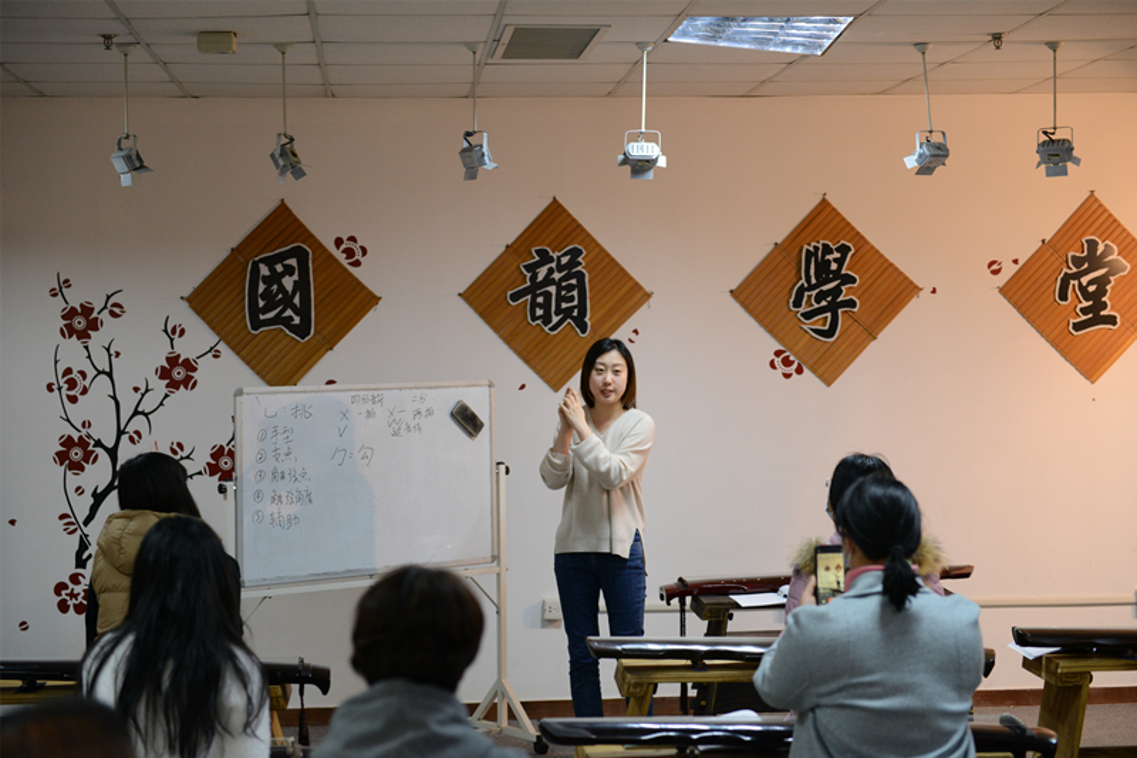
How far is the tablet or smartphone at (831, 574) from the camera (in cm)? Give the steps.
Opposite edges: (824, 544), (825, 603)
Actual size parallel to the image plane ≈ 13.8 cm
Size in pixels = √((825 − 824)² + (603 − 544)²) = 59 px
Focal length ≈ 2210 px
Depth = focal length × actual size / size in pixels = 2210 × 13.8 / 59 = 516.9 cm
